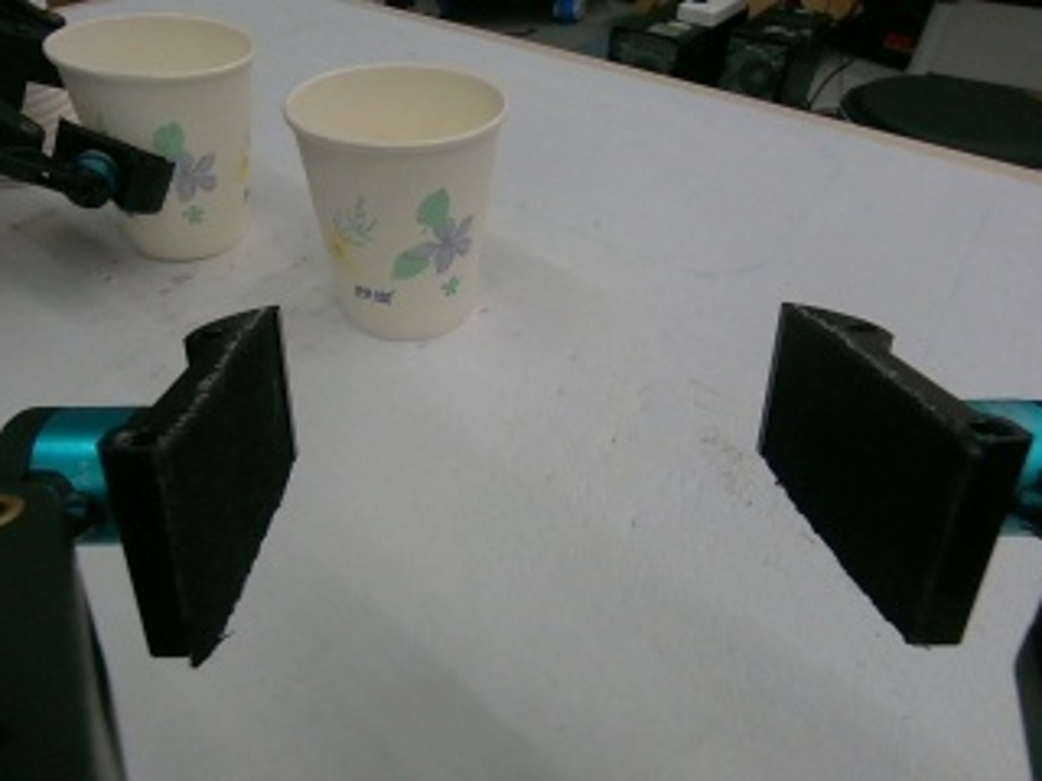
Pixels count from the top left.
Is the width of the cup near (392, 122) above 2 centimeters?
Yep.
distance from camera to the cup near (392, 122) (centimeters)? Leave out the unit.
26.1
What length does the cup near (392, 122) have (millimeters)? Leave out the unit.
97
